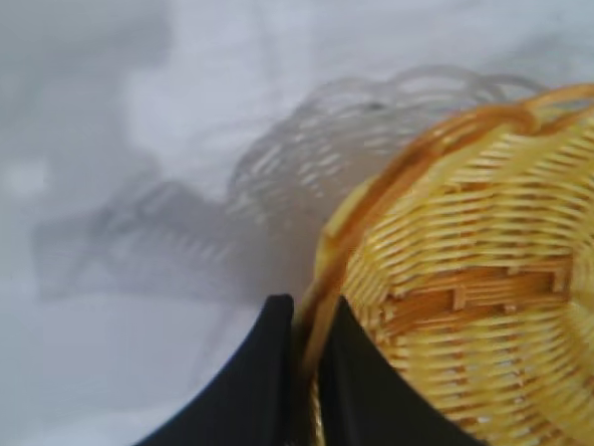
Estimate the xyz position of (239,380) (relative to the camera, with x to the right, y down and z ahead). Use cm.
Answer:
(-0.9, 2.5, 8.4)

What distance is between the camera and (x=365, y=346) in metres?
0.097

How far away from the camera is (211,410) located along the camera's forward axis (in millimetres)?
76

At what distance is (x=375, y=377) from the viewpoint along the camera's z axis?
8.5 cm

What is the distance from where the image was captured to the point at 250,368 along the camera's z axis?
8.8 cm

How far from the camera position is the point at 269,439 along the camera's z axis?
2.72 inches

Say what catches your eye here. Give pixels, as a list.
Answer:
- basket [481, 291]

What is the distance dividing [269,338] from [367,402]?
0.025m

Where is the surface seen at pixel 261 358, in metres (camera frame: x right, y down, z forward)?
(-0.006, 0.023, 0.091)

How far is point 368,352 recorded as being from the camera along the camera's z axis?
0.095 m

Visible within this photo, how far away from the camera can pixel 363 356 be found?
3.60 inches

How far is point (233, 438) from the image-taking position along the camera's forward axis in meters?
0.068
